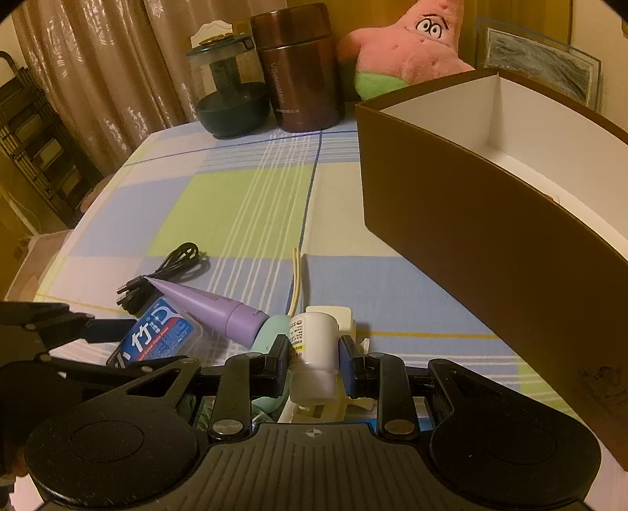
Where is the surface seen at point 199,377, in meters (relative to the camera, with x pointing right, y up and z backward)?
(-0.035, -0.032, -0.083)

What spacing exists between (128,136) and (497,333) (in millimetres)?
1938

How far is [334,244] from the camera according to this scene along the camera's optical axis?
0.852ft

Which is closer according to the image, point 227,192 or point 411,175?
point 411,175

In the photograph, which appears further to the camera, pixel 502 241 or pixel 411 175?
pixel 411 175

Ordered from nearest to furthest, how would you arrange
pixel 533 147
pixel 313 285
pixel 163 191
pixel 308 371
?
pixel 308 371 → pixel 313 285 → pixel 533 147 → pixel 163 191

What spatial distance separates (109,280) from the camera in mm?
276

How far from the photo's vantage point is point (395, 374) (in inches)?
3.25

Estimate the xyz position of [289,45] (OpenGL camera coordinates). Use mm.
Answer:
(-31, 296, -297)

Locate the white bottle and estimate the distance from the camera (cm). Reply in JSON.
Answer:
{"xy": [314, 346], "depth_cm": 12.9}

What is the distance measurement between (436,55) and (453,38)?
0.211 ft

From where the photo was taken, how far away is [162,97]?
1147 mm

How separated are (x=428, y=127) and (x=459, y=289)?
0.478 feet

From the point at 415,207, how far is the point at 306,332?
0.372 ft

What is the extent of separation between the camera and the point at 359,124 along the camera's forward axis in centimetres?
18.0

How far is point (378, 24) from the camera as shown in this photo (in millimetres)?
320

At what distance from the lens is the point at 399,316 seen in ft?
0.681

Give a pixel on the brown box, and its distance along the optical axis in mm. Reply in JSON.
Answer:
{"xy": [491, 236], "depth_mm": 140}

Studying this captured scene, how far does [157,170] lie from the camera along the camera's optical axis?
1.334ft
